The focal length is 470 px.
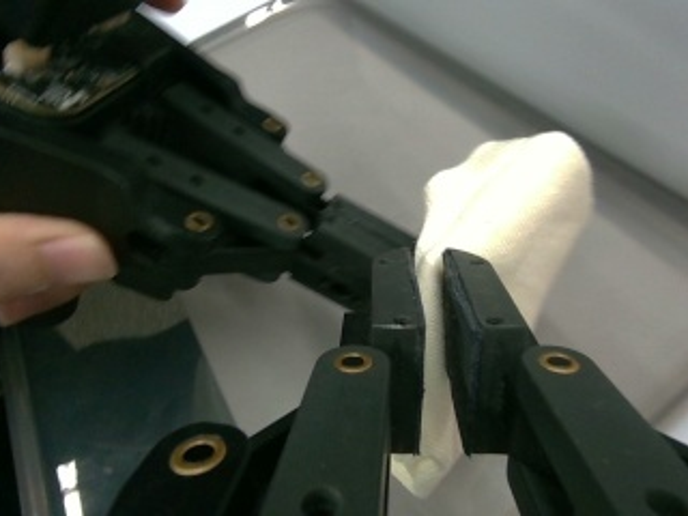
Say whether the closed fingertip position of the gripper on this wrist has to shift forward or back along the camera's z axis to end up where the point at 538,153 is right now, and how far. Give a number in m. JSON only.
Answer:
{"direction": "back", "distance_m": 0.021}

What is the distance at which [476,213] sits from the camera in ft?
0.311

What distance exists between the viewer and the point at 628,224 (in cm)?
16.3

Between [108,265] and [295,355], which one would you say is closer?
[108,265]

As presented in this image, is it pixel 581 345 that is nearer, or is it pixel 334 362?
pixel 334 362

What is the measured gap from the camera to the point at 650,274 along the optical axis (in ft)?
0.491

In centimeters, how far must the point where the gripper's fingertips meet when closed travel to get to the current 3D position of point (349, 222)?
2.9

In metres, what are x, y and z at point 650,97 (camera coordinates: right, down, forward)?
(0.101, -0.053, 0.145)

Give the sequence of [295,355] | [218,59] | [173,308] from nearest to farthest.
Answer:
[295,355], [173,308], [218,59]

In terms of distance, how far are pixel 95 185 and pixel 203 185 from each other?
0.022m

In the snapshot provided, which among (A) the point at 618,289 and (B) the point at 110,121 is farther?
(A) the point at 618,289

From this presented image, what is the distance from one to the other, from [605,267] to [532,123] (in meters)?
0.079

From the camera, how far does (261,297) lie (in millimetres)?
182

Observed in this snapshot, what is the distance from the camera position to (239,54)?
0.290 meters

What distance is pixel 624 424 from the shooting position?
0.050m

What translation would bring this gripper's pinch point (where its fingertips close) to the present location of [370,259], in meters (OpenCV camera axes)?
(-0.012, -0.006, 0.010)

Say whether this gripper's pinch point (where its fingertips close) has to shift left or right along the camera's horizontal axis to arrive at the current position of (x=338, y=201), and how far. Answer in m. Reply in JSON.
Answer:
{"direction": "left", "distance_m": 0.020}

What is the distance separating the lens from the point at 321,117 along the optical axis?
9.36 inches

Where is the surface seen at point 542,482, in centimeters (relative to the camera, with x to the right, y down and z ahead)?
(2.7, 3.0, 6.0)

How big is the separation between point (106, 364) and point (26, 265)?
0.297 feet

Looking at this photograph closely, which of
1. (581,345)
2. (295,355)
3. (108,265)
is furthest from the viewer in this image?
(295,355)

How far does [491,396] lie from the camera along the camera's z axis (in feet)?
0.232

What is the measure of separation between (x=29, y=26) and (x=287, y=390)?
0.117 meters

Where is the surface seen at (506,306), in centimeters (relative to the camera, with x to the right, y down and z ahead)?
(2.6, 0.8, 7.4)

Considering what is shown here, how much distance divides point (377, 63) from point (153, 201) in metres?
0.188

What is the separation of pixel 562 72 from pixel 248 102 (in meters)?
0.120

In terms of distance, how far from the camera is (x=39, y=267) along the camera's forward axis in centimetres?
10.2
